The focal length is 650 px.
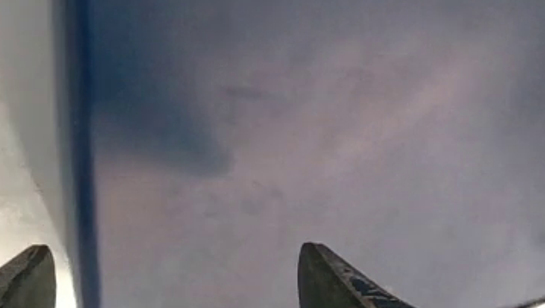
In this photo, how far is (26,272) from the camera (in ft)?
0.39

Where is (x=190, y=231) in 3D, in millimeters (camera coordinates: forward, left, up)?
(165, 21, -20)

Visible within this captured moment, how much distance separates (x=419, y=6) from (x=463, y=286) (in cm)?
10.6

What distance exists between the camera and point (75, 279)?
0.532 feet

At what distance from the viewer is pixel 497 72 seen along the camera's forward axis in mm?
193

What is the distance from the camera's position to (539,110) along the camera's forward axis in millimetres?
209

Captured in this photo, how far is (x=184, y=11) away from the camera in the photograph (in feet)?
0.46

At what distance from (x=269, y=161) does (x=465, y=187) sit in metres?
0.07

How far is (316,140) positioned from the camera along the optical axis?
173mm

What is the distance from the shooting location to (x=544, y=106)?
21.0 cm

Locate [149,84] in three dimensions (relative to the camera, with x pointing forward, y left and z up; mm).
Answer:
(143, 28, 15)

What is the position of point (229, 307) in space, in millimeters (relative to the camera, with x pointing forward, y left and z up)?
(183, 13, -43)

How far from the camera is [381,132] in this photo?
0.597ft

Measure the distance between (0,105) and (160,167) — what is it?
0.07 meters

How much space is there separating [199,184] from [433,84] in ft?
0.23

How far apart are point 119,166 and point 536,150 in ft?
0.45

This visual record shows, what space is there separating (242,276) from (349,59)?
0.07 metres

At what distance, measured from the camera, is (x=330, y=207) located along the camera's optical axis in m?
0.18
